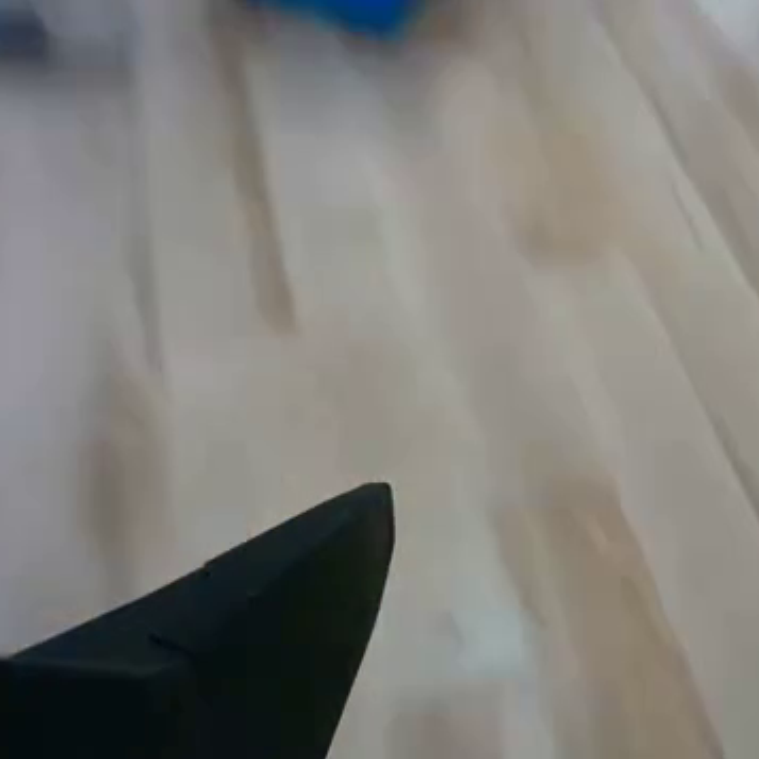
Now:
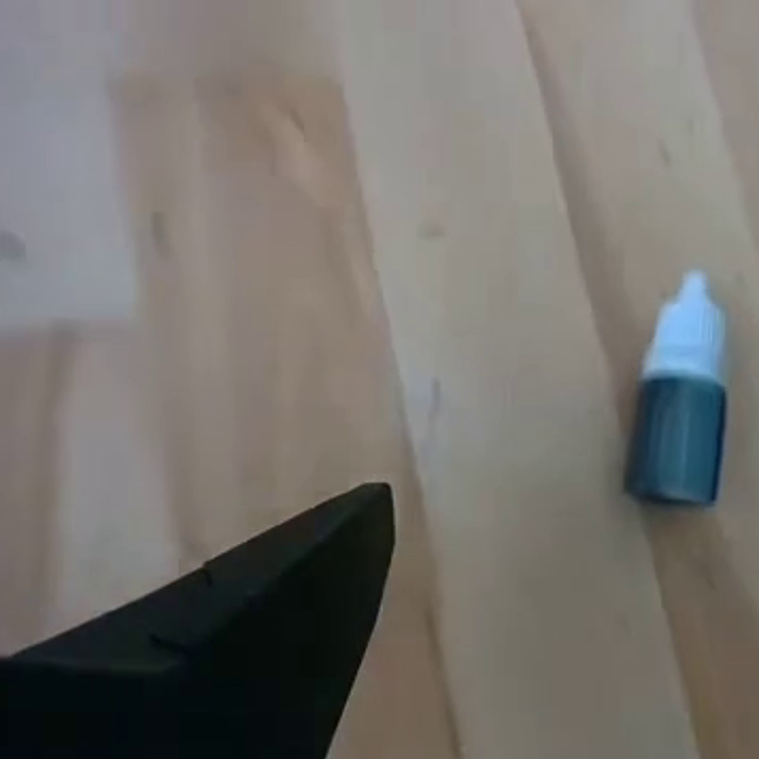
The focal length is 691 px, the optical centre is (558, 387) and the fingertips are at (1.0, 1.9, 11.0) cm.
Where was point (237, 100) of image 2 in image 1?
[558, 508]
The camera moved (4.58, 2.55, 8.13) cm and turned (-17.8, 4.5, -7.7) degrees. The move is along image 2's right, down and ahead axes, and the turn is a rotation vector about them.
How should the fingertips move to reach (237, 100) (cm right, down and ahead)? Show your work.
Same point in image 1: (558, 508)
Lens distortion: small
Corrected for the turn = (558, 508) rotated by (17.8, -4.5, 7.7) degrees = (502, 287)
Parallax in x = 502 - 237 = 265 px
Pixels from centre = 502 - 558 = -56 px
Depth = (focal length * move right - pixels from centre * move ahead) / parallax = (691 * 4.58 - (-56) * 8.13) / 265 = (3164.78 - (-455.28)) / 265 = 3620.06 / 265 = 13.7 cm
Right of the camera = (x - centre x) * depth / focal length = (237 - 558) * 13.7 / 691 = -6.4 cm
Down from the camera = (y - centre y) * depth / focal length = (100 - 387) * 13.7 / 691 = -5.7 cm
From the fingertips = (right, down, depth) - fingertips = (-6.4, -5.7, 13.7) - (1.0, 1.9, 11.0) = (-7.4, -7.6, 2.7) cm
Between the fingers? no
